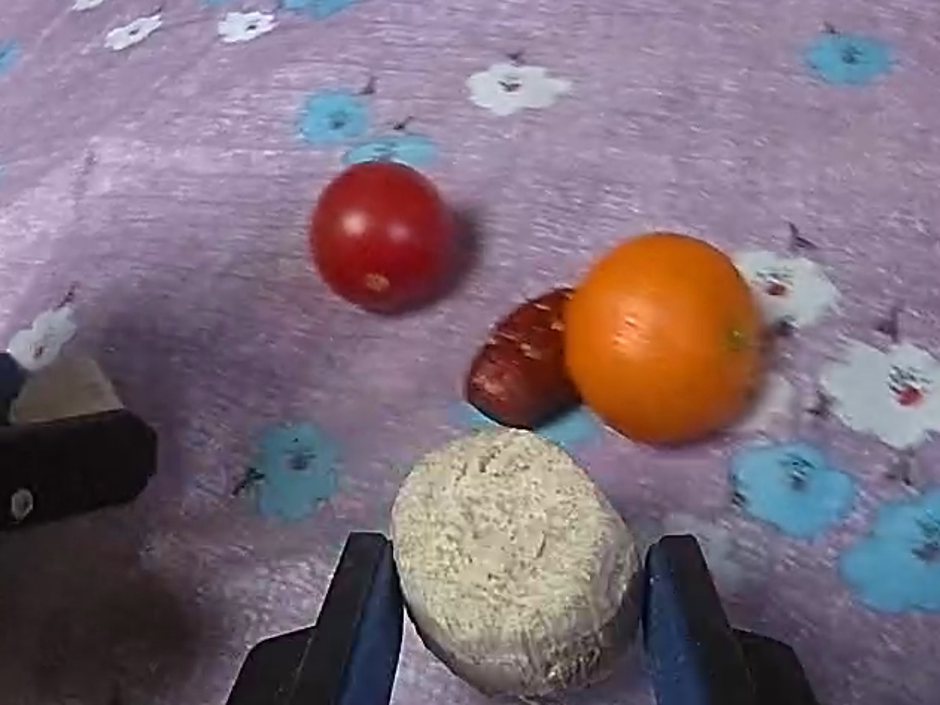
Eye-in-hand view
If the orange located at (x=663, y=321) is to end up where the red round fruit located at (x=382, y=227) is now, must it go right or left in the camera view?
left

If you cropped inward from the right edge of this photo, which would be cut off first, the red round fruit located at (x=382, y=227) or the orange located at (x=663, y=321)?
the orange

